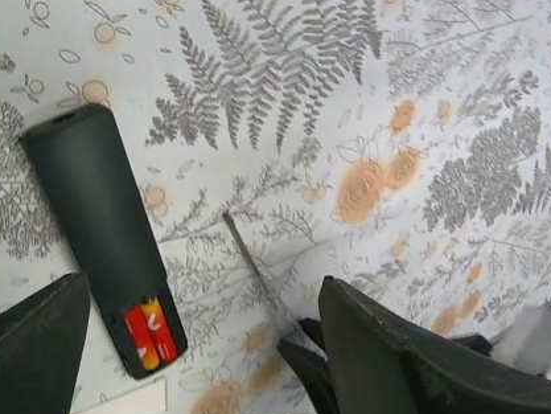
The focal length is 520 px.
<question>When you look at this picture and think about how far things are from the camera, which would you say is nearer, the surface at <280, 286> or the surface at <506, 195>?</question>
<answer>The surface at <280, 286>.</answer>
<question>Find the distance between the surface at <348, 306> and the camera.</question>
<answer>0.123 m.</answer>
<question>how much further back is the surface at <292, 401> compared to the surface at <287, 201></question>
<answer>0.081 m.</answer>
